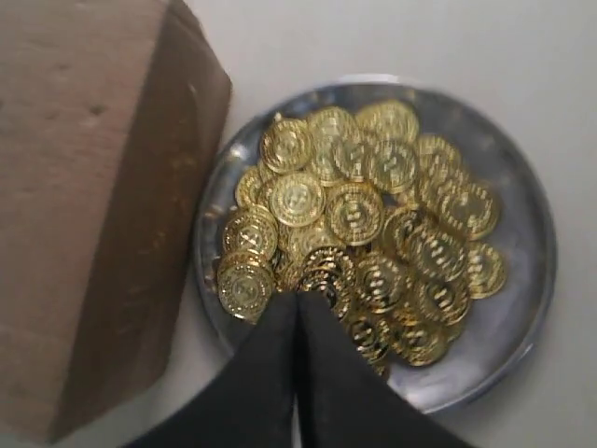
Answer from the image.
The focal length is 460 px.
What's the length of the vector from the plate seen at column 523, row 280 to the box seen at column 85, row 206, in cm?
Around 22.3 cm.
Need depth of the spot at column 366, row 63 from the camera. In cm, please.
Around 28.2 cm.
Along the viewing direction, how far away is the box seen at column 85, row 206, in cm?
Around 18.7 cm.
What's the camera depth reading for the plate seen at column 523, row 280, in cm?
Around 25.3 cm.
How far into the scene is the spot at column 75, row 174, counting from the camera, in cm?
Around 18.9 cm.
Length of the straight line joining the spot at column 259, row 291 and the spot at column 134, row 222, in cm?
Around 8.9 cm.
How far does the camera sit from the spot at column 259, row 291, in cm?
Around 26.7 cm.
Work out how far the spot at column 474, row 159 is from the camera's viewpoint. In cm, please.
Around 26.7 cm.
